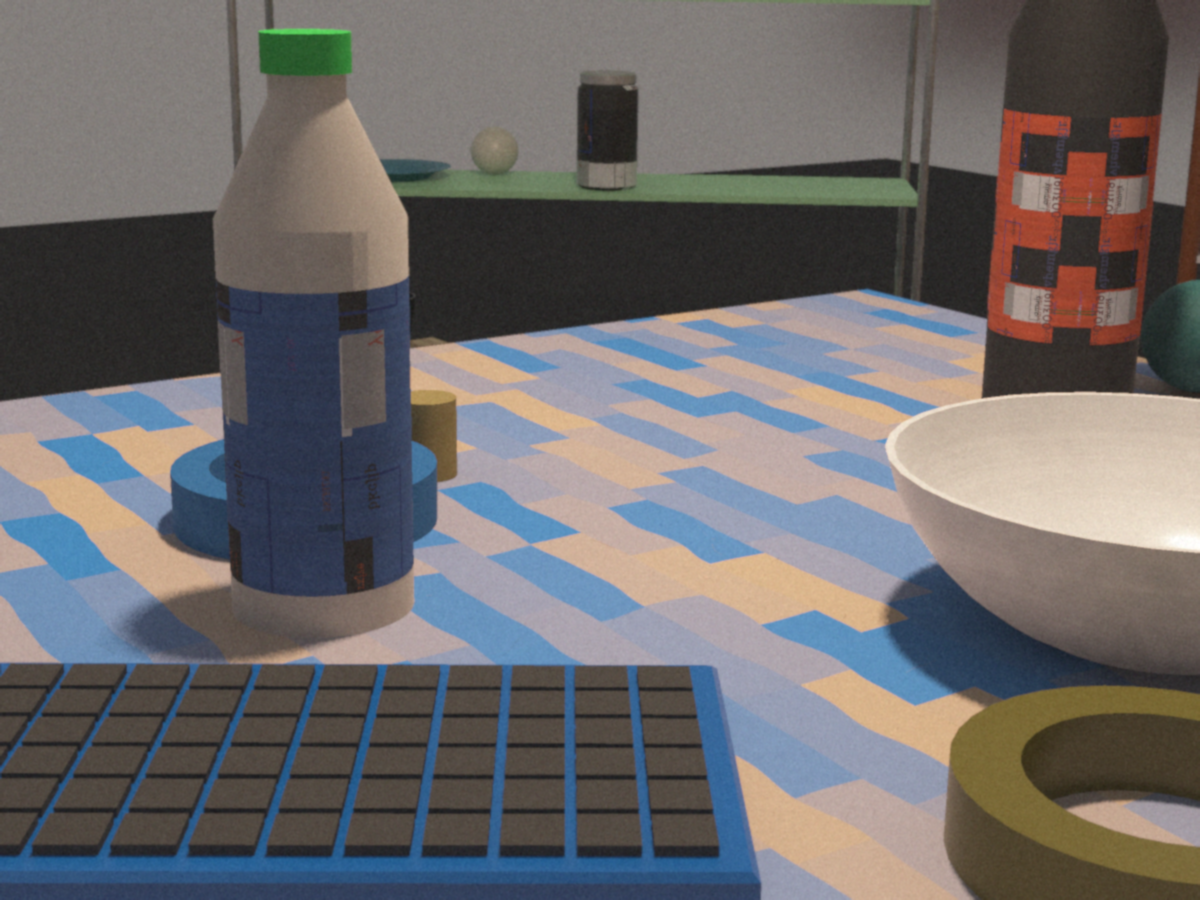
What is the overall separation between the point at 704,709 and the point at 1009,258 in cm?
43.5

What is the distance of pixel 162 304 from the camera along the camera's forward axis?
13.555 ft

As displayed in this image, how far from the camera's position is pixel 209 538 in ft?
2.233

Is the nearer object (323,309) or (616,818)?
(616,818)

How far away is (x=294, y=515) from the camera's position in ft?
1.944

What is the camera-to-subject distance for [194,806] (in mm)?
456

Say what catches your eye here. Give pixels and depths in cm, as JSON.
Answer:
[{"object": "bottle", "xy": [314, 358], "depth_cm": 57.8}]

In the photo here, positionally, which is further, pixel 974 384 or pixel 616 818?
pixel 974 384

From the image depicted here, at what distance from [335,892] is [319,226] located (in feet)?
0.746

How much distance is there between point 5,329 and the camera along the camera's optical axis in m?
3.858

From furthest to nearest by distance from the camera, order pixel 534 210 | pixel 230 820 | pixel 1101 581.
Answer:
pixel 534 210 > pixel 1101 581 > pixel 230 820

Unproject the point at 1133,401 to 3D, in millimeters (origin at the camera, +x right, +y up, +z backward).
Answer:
(208, 19, -694)

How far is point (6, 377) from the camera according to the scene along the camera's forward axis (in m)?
3.451

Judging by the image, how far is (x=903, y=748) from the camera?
529mm

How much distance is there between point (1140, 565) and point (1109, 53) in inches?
15.19

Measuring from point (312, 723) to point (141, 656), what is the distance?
113 mm

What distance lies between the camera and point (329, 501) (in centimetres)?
59.2

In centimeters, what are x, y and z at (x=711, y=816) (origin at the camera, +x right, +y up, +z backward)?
(2.8, -9.3, -45.1)
